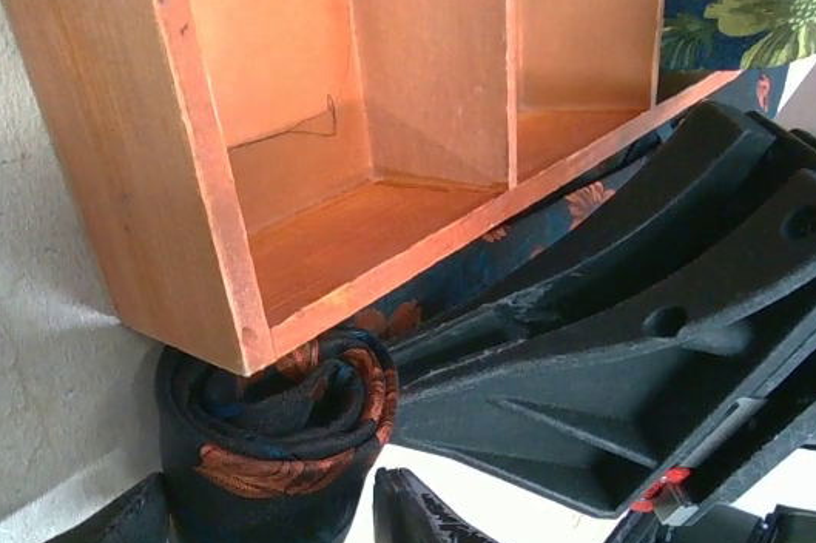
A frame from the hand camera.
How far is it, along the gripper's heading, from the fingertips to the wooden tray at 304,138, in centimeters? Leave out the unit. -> 7.7
